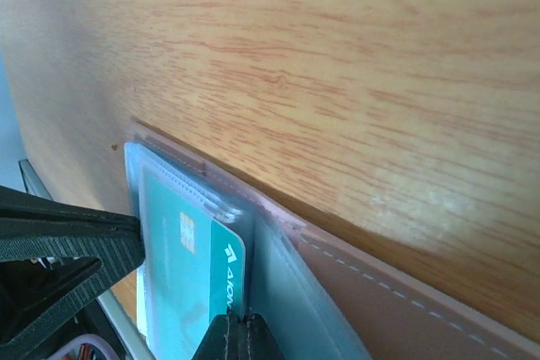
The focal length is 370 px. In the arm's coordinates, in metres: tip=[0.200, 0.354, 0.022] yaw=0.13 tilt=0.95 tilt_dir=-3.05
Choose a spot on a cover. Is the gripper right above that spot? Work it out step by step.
Cover: pixel (436, 356)
Going straight down, the gripper lands at: (243, 331)
Error right in the image ≈ 0.041 m
Error up in the image ≈ 0.020 m (measured in the arm's xy plane; from this camera angle, the point appears below the landing spot)
Image right, in the arm's axes = (cos(yaw), sin(yaw)) = (cos(0.13), sin(0.13)) = (0.992, 0.130)
Image up, in the arm's axes = (-sin(yaw), cos(yaw)) = (-0.130, 0.992)
Move = error right × image right + error up × image up = 0.041 × (0.992, 0.130) + 0.020 × (-0.130, 0.992) = (0.038, 0.025) m
Goal = tip + move = (0.200, 0.354) + (0.038, 0.025) = (0.238, 0.379) m
Length of the move = √(0.038² + 0.025²) = 0.045 m
Lined up (within 0.02 m)? 0.045 ≥ 0.02, so no
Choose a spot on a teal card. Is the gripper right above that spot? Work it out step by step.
Teal card: pixel (229, 267)
Going straight down, the gripper lands at: (243, 331)
Error right in the image ≈ -0.007 m
Error up in the image ≈ 0.016 m
Image right, in the arm's axes = (cos(yaw), sin(yaw)) = (cos(0.13), sin(0.13)) = (0.992, 0.130)
Image up, in the arm's axes = (-sin(yaw), cos(yaw)) = (-0.130, 0.992)
Move = error right × image right + error up × image up = -0.007 × (0.992, 0.130) + 0.016 × (-0.130, 0.992) = (-0.009, 0.015) m
Goal = tip + move = (0.200, 0.354) + (-0.009, 0.015) = (0.191, 0.369) m
Length of the move = √((-0.009)² + 0.015²) = 0.017 m
Lined up (within 0.02 m)? 0.017 < 0.02, so yes
